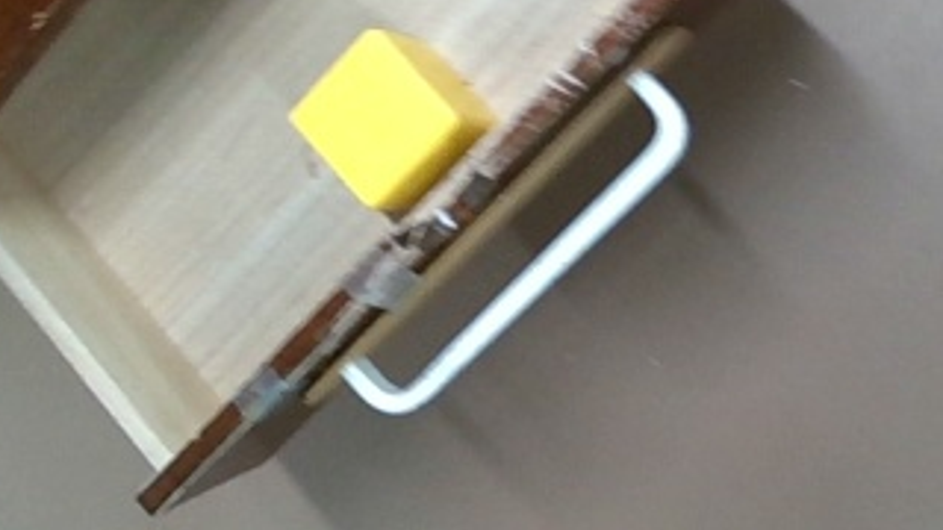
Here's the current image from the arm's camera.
1. How far should the jaws open to grab the yellow block near (390, 116)?
5.8 centimeters.
2. What depth does the camera see the handle near (652, 166) at?
41.6 centimeters.
3. Straight-line distance, the handle near (652, 166) to the yellow block near (390, 116)?
9.8 centimeters.
